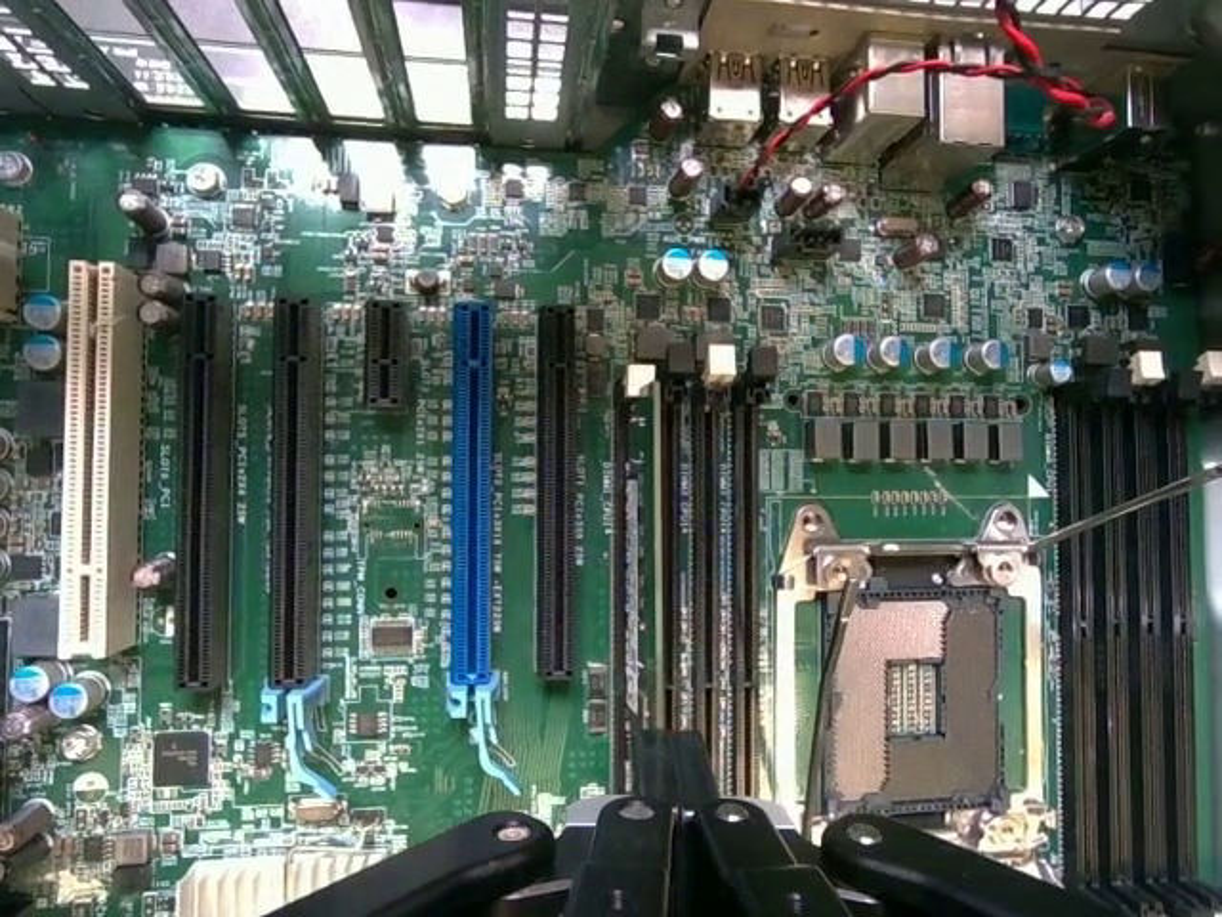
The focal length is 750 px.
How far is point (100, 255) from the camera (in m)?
0.175
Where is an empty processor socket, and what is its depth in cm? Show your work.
Location: (913, 698)
Edge pixels: (913, 593), (913, 812)
Span in pixels = 812 - 593 = 219 px
Real span ≈ 5.8 cm
Depth = focal length × real span / span in pixels = 750 × 5.8 / 219 = 19.9 cm
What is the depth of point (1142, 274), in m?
0.204
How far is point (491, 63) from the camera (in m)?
0.154
